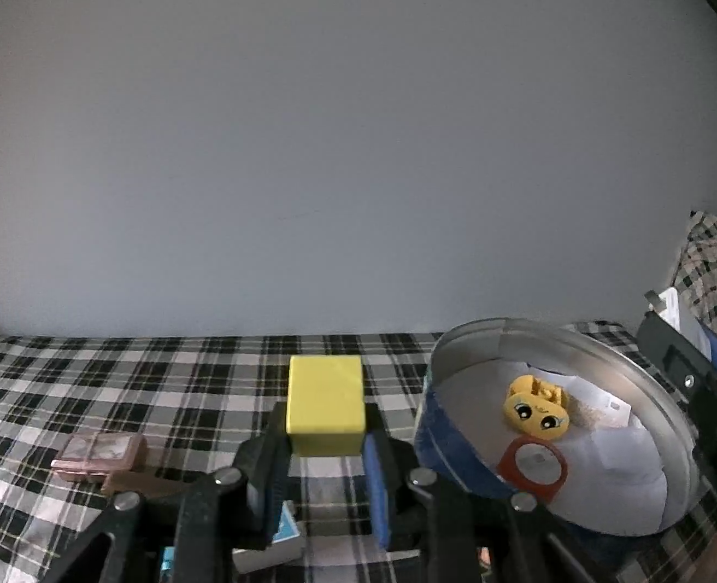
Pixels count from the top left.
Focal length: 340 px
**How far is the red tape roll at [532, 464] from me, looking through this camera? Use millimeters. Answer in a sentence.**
The camera depth at the red tape roll at [532, 464] is 188 millimeters.

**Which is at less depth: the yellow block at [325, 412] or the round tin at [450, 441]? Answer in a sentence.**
In the comparison between the yellow block at [325, 412] and the round tin at [450, 441], the closer to the camera is the yellow block.

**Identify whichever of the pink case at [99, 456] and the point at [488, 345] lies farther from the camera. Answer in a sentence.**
For the pink case at [99, 456] versus the point at [488, 345], the deeper object is the point at [488, 345].

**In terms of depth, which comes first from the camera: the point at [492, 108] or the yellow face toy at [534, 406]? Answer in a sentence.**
Of the yellow face toy at [534, 406] and the point at [492, 108], the one nearer the lens is the yellow face toy at [534, 406].

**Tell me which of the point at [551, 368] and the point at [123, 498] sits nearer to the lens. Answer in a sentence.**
The point at [551, 368] and the point at [123, 498] differ in depth, and the closer of them is the point at [123, 498].

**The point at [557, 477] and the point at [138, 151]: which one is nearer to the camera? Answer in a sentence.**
Looking at the point at [557, 477] and the point at [138, 151], the camera sits closer to the point at [557, 477].

